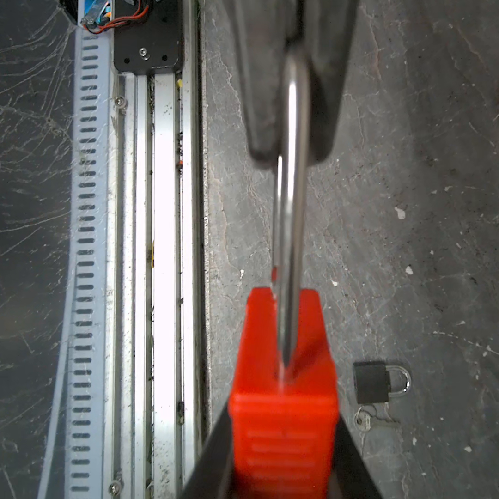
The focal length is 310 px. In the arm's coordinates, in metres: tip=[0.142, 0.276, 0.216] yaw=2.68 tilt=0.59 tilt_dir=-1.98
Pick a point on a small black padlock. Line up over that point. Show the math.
Small black padlock: at (371, 373)
Where the gripper would land: (276, 406)
Offset right in the picture ≈ 0.080 m
Offset up in the picture ≈ -0.048 m (measured parallel to the ground, though from here the point appears above the landing spot)
Picture right, in the arm's axes = (cos(yaw), sin(yaw)) = (cos(2.68), sin(2.68)) = (-0.895, 0.445)
Picture up, in the arm's axes = (-sin(yaw), cos(yaw)) = (-0.445, -0.895)
Move = offset right × picture right + offset up × picture up = 0.080 × (-0.895, 0.445) + (-0.048) × (-0.445, -0.895) = (-0.050, 0.079) m
New position = tip + move = (0.142, 0.276) + (-0.050, 0.079) = (0.092, 0.355) m
Distance to move = √((-0.050)² + 0.079²) = 0.093 m
Lined up already (within 0.02 m)? 0.093 ≥ 0.02, so no
